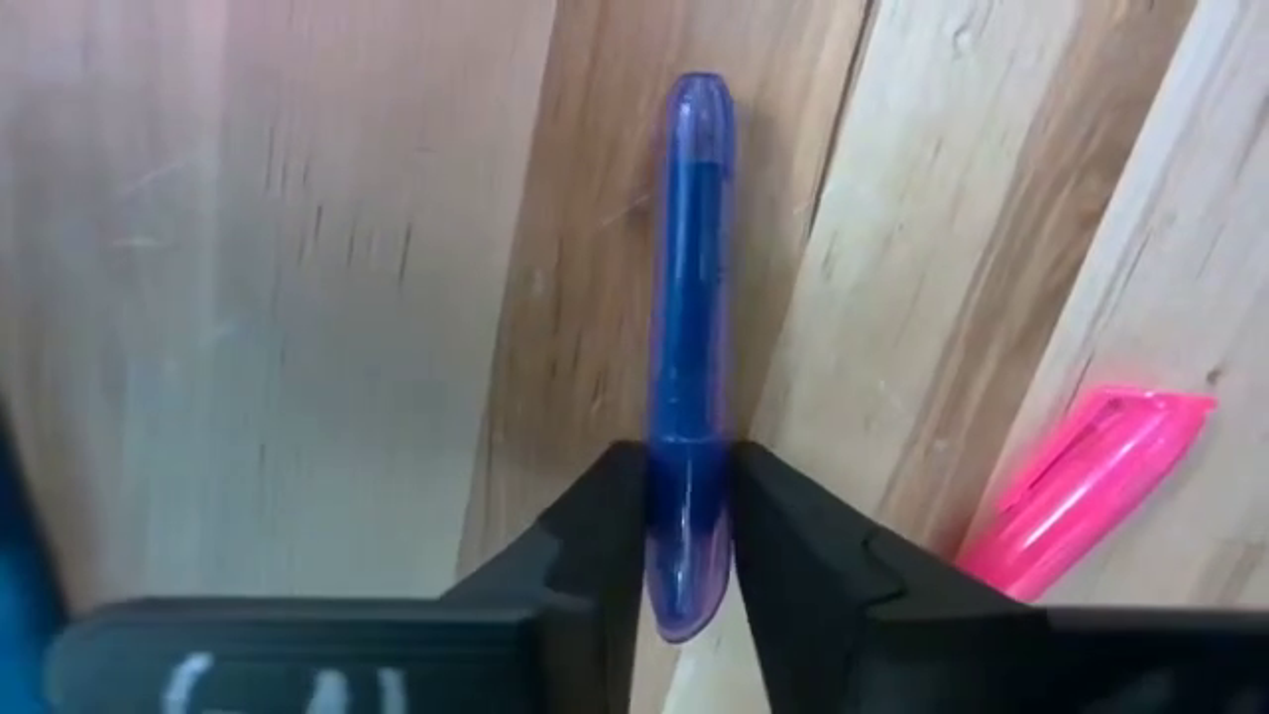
The blue marker seen at (692,298) appears at a camera distance of eight centimetres.
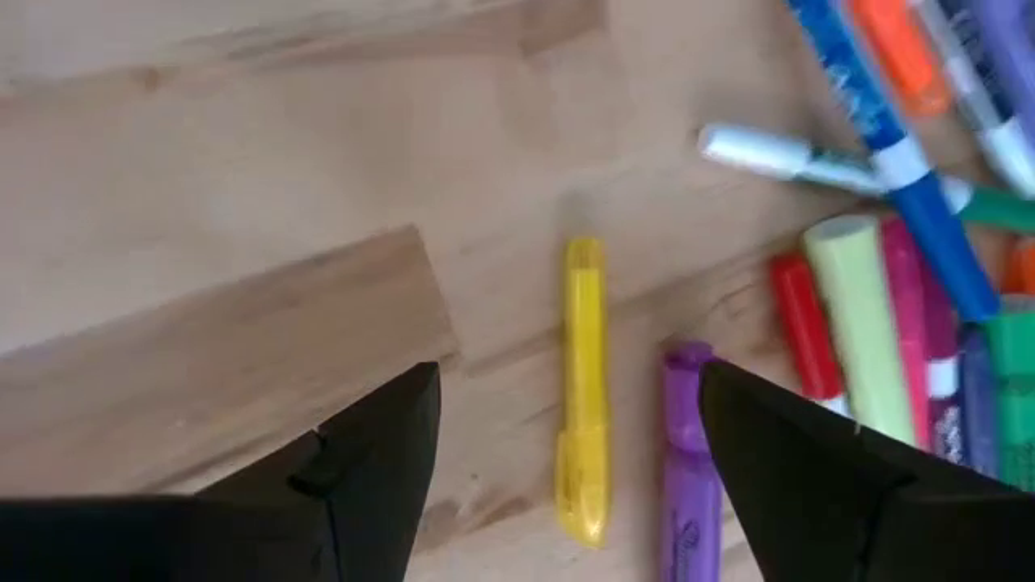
The yellow marker seen at (584,388) appears at a camera distance of fifteen centimetres.
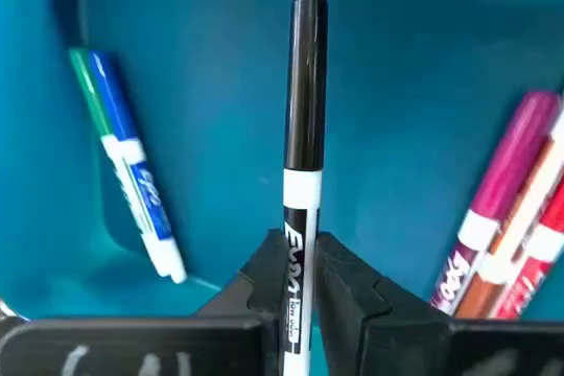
The black-capped marker seen at (302,115) appears at a camera distance of nine centimetres.
